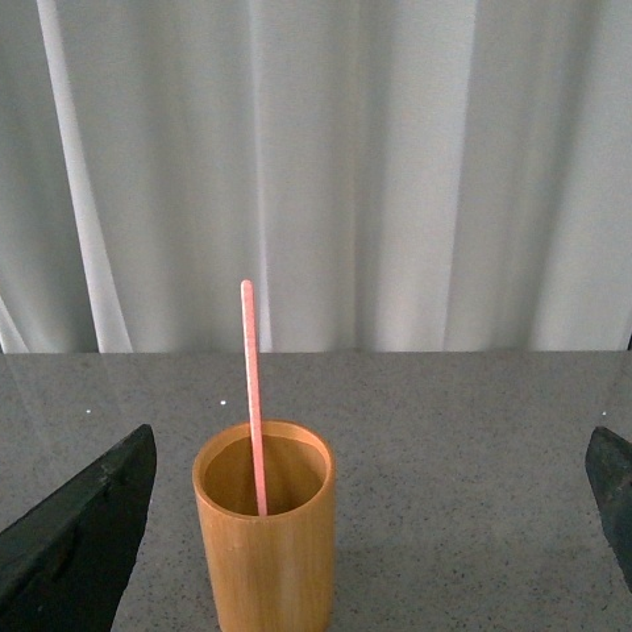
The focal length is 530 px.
> Assuming the fingertips can cover 12 cm in a straight line, is the chopstick at pixel (253, 396) close enough for them to reach? Yes or no?
No
> Is the claw hovering to the right of the holder at pixel (266, 528)? Yes or no?
Yes
> As seen in this image, should the gripper go down or up to get clear of the holder at pixel (266, 528)?
Up
